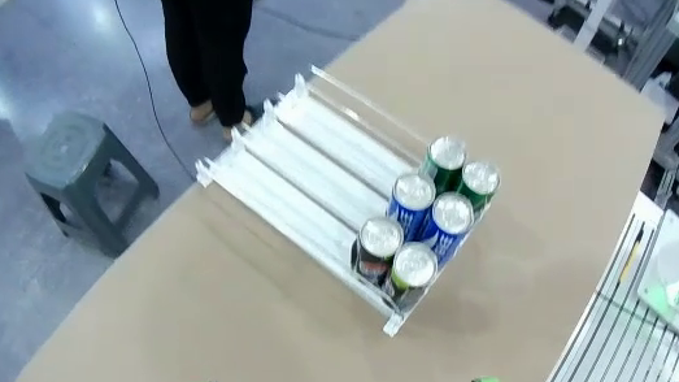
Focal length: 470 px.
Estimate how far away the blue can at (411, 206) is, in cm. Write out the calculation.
Real span: about 4.6 cm
Edges: (391, 197), (426, 213)
Apparent span = sqrt((426 - 391)^2 + (213 - 197)^2) = 38 px
Depth = focal length * real span / apparent span = 470 * 4.6 / 38 = 56.9 cm
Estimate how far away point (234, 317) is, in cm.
62.1
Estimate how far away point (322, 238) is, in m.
0.669
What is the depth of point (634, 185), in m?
0.756
